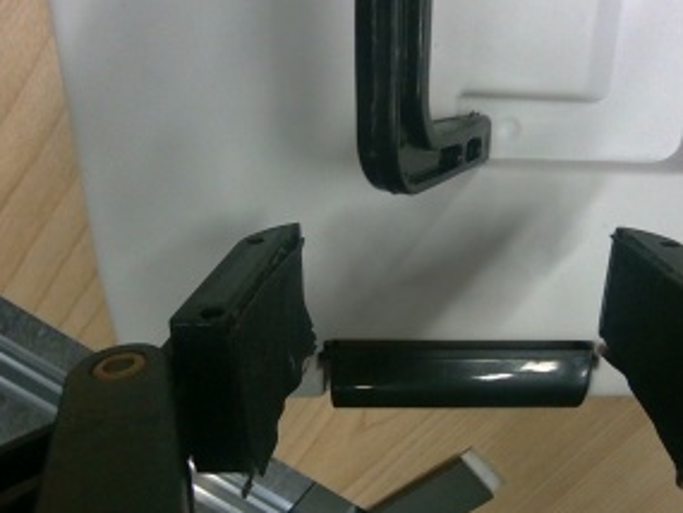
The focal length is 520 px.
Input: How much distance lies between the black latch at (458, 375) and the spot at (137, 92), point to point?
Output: approximately 97 millimeters
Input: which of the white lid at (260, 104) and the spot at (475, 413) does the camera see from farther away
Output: the spot at (475, 413)
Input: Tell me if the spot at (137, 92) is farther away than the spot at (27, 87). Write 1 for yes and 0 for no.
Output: 0
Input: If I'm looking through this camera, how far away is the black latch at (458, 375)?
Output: approximately 128 millimeters
